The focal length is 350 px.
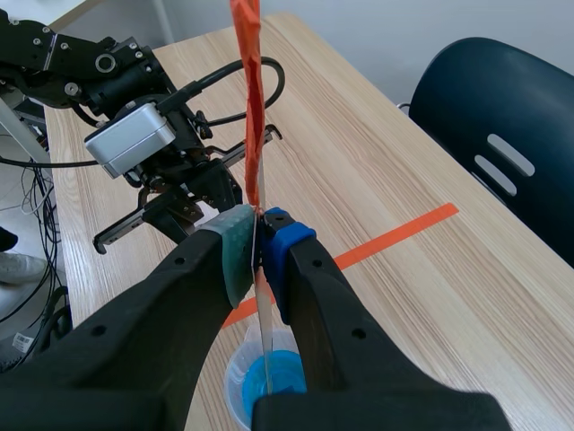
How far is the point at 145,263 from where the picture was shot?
0.483 meters

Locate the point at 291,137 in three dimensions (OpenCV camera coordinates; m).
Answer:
(-0.001, -0.131, 0.607)

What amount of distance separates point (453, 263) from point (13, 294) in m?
1.329

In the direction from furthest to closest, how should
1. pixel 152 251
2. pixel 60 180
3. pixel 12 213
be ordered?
1. pixel 12 213
2. pixel 60 180
3. pixel 152 251

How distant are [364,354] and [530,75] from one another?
2.309ft

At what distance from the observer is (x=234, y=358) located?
0.395m

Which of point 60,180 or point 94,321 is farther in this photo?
point 60,180

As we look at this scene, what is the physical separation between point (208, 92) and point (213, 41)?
0.609 feet

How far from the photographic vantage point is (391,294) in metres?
0.441

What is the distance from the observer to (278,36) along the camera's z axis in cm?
79.5

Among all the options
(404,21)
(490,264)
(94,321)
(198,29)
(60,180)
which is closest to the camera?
(94,321)

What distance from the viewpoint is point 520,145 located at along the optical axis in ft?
2.041

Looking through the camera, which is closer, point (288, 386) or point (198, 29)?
point (288, 386)

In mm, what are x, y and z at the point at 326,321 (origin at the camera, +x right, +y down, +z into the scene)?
(7, 21, 69)

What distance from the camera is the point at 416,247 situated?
47.6cm

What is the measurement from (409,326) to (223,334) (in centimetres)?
22.3

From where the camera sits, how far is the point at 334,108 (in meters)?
0.645

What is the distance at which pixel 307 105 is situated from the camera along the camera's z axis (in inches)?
25.74

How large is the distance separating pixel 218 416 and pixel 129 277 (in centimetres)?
21.7

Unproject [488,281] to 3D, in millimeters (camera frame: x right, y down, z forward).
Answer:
(249, 86, 443)

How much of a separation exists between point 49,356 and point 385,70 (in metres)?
1.150

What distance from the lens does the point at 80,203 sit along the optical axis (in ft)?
1.802
